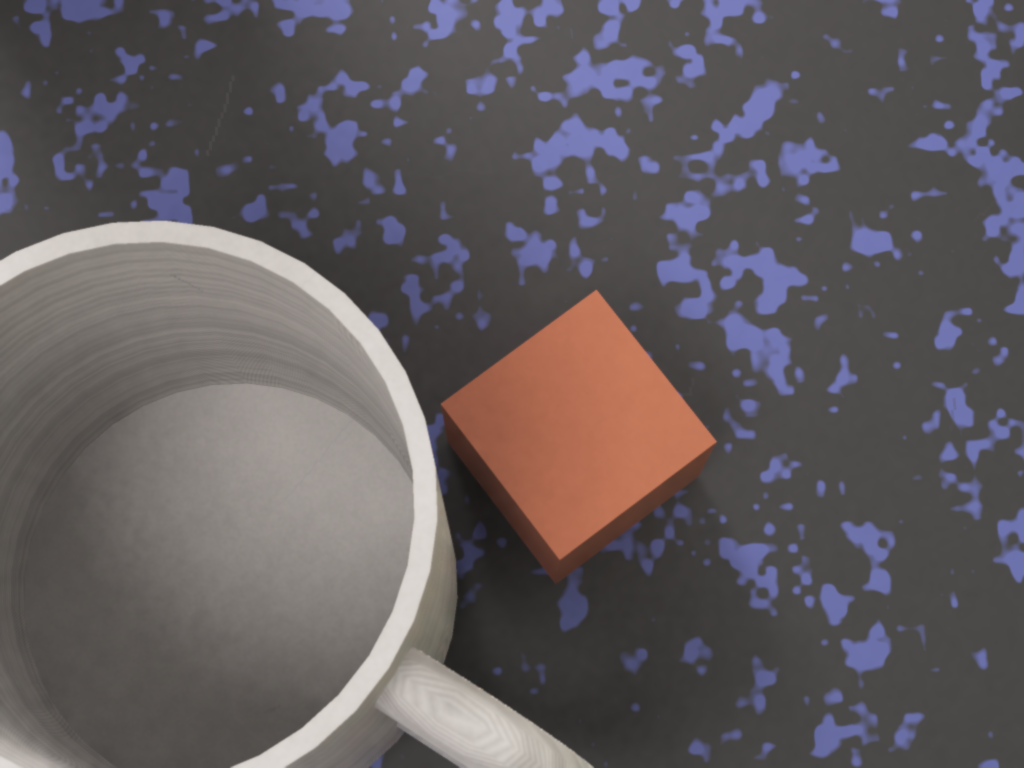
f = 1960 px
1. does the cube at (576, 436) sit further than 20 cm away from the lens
Yes.
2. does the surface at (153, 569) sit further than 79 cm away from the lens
No.
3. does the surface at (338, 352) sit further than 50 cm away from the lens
No.
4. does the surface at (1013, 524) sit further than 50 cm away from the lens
No.
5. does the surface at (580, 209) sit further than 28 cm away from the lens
Yes.
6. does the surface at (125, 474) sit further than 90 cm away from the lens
No.
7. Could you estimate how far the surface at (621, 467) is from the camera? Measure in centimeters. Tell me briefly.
32.1 cm, roughly.
